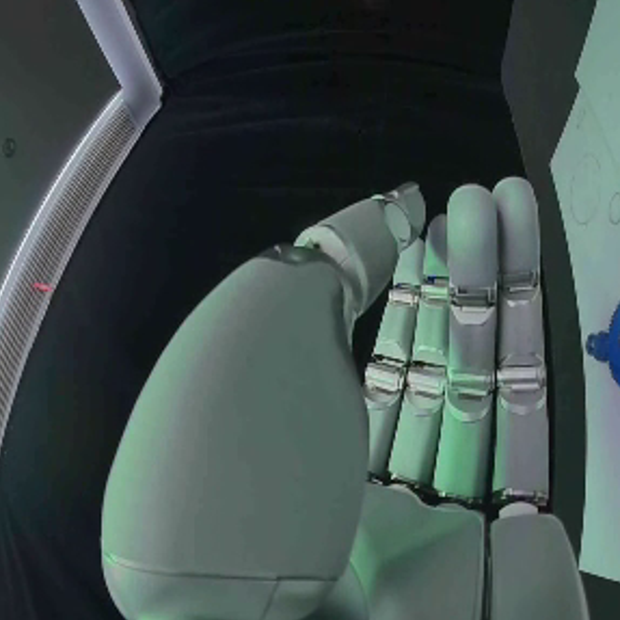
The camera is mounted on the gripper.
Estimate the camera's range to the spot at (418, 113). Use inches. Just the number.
35
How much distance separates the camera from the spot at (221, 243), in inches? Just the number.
35
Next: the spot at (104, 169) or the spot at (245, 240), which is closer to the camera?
spot at (245, 240)
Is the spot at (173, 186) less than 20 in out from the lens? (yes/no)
no
